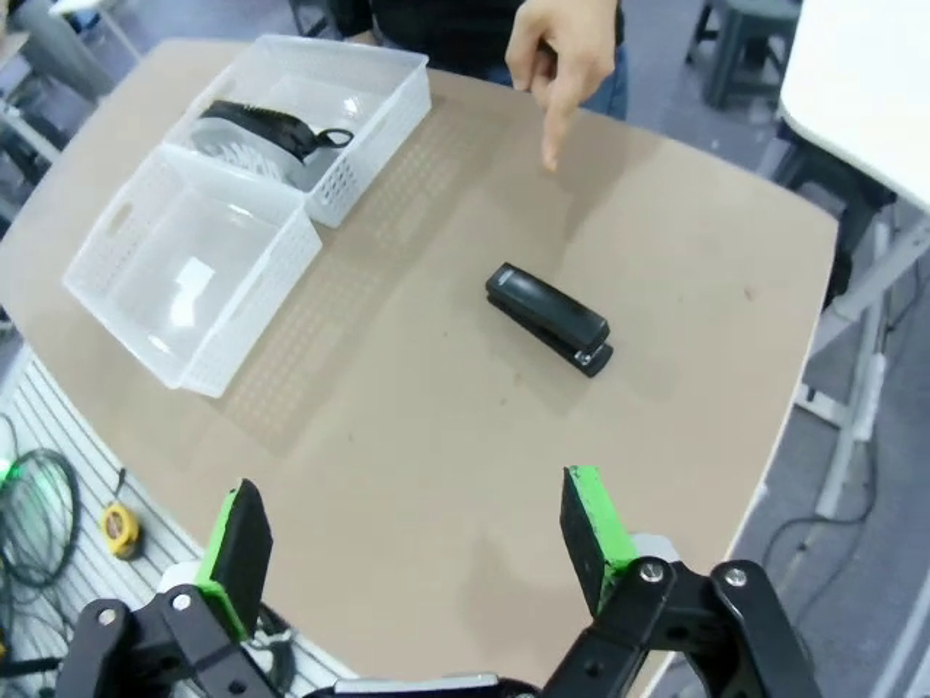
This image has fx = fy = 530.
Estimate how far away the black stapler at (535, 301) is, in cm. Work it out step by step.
Real span ≈ 11.8 cm
Edges: (495, 271), (609, 357)
Apparent span = √((609 − 495)² + (357 − 271)²) = 143 px
Depth = focal length × real span / apparent span = 530 × 11.8 / 143 = 43.7 cm
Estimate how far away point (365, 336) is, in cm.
48.3
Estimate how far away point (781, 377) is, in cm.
40.3
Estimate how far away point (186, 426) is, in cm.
48.5
